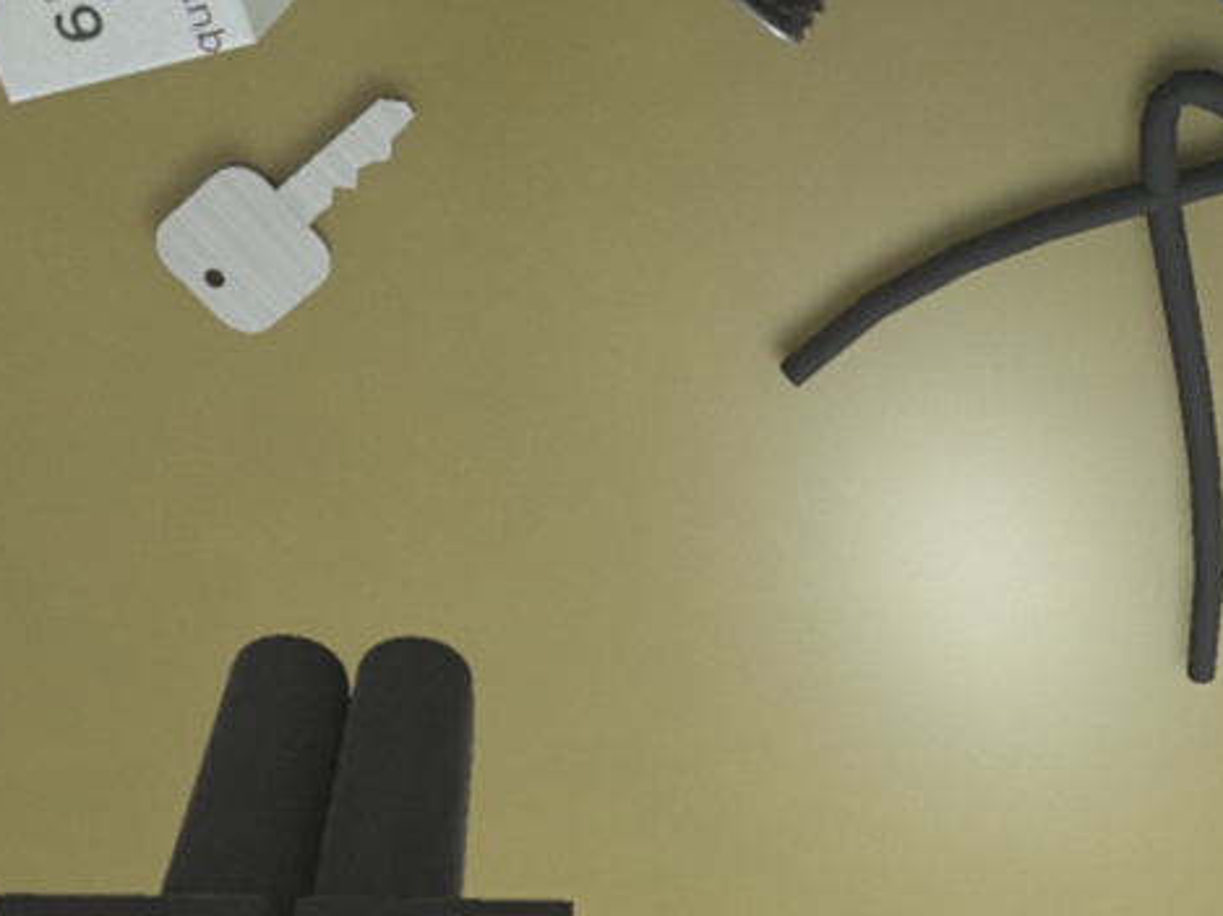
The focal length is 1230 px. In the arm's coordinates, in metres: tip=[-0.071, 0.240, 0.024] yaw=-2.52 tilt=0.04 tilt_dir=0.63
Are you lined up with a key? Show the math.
Key: pixel (272, 223)
Where the gripper would land: (451, 307)
Error right in the image ≈ -0.031 m
Error up in the image ≈ 0.016 m
Image right, in the arm's axes = (cos(yaw), sin(yaw)) = (cos(-2.52), sin(-2.52)) = (-0.813, -0.582)
Image up, in the arm's axes = (-sin(yaw), cos(yaw)) = (0.582, -0.813)
Move = error right * image right + error up * image up = -0.031 * (-0.813, -0.582) + 0.016 * (0.582, -0.813) = (0.035, 0.005) m
New position = tip + move = (-0.071, 0.240) + (0.035, 0.005) = (-0.036, 0.245) m
Distance to move = sqrt(0.035^2 + 0.005^2) = 0.035 m
Lined up (within 0.02 m)? 0.035 >= 0.02, so no
